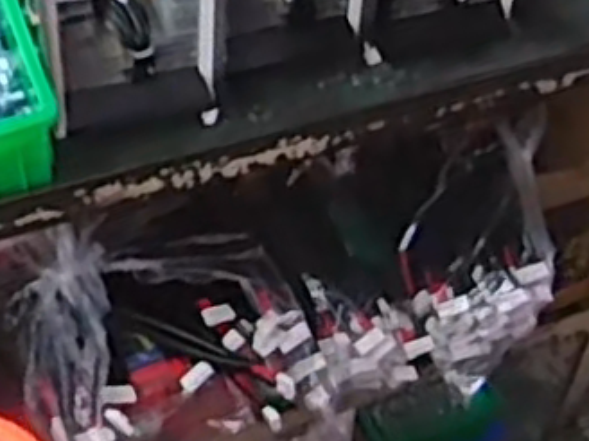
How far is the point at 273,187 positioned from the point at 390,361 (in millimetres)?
204

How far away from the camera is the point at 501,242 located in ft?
3.48

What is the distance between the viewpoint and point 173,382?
0.97 metres

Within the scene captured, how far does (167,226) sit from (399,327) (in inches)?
9.62

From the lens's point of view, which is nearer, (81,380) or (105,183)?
(105,183)

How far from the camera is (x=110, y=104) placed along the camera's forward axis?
78.8 centimetres

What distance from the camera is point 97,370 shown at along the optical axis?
2.938 feet

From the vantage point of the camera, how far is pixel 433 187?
3.654ft

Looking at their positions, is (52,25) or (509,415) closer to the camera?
(52,25)

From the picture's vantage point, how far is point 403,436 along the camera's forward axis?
141.2 cm

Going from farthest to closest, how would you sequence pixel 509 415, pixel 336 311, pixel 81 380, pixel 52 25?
pixel 509 415 → pixel 336 311 → pixel 81 380 → pixel 52 25

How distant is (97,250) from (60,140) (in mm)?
251

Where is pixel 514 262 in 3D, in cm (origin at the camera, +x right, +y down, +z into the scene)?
(21.4, 4.1, 105.6)

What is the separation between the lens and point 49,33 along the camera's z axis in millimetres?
718

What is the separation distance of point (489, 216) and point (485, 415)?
1.733 ft

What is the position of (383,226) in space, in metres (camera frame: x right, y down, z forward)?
(0.090, 0.006, 1.102)

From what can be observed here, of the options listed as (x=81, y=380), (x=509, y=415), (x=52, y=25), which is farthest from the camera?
(x=509, y=415)

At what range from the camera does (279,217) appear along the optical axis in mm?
1033

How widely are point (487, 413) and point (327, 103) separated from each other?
810 mm

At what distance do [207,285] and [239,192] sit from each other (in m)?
0.12

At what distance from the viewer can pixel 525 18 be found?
2.907 feet

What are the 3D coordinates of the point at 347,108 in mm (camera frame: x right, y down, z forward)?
(40, -85, 816)
